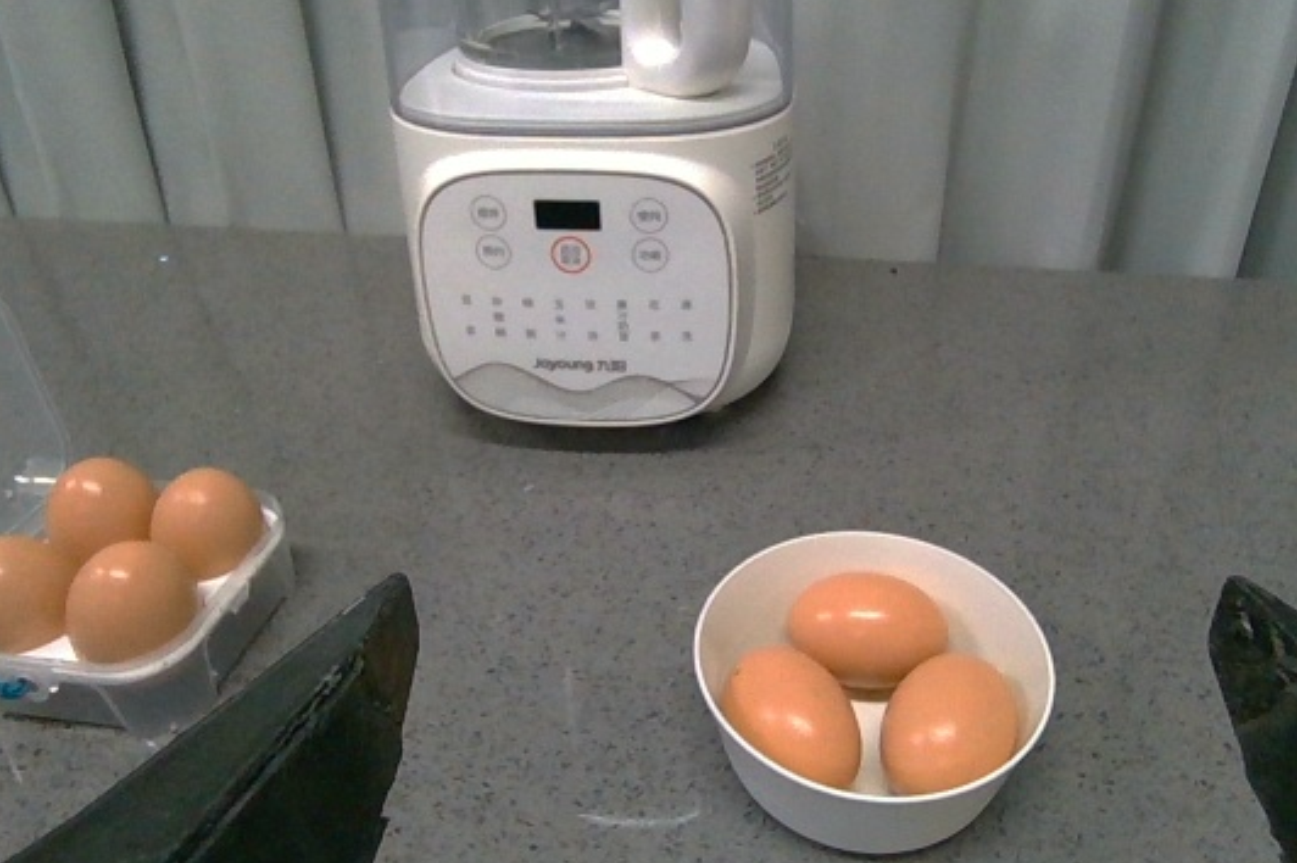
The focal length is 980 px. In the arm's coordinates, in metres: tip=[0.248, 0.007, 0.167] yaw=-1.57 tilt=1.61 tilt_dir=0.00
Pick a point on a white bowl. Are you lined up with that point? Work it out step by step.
White bowl: pixel (856, 820)
Where the gripper would land if lowered straight down: below the image
Offset right in the image ≈ 0.031 m
Offset up in the image ≈ 0.119 m
Image right, in the arm's axes = (cos(yaw), sin(yaw)) = (cos(-1.57), sin(-1.57)) = (0.001, -1.000)
Image up, in the arm's axes = (-sin(yaw), cos(yaw)) = (1.000, 0.001)
Move = offset right * image right + offset up * image up = 0.031 * (0.001, -1.000) + 0.119 * (1.000, 0.001) = (0.119, -0.031) m
Goal = tip + move = (0.248, 0.007) + (0.119, -0.031) = (0.367, -0.024) m
Length of the move = sqrt(0.119^2 + (-0.031)^2) = 0.123 m
Lined up (within 0.02 m)? 0.123 >= 0.02, so no
